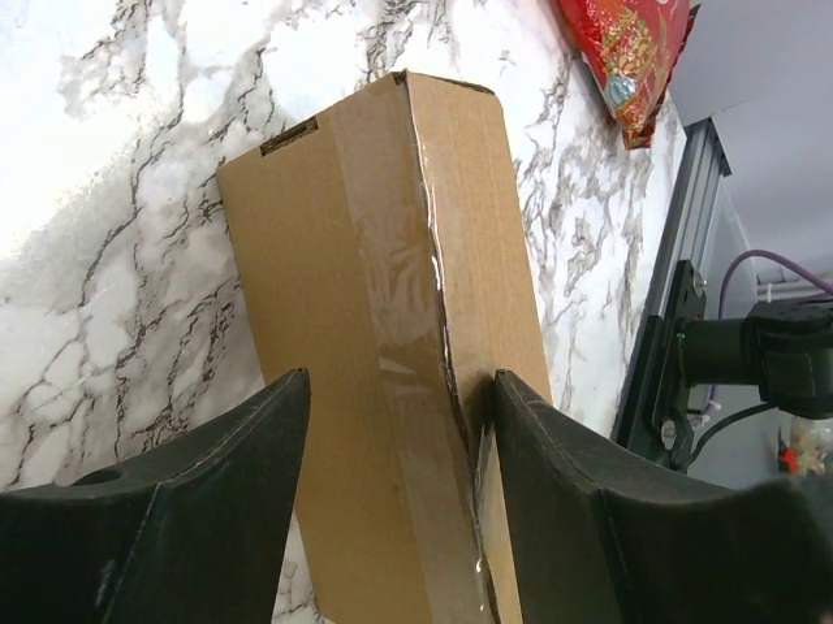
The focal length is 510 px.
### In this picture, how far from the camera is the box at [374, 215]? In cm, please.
Approximately 14.2cm.

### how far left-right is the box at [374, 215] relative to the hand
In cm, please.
Should be 0.6cm to the left.

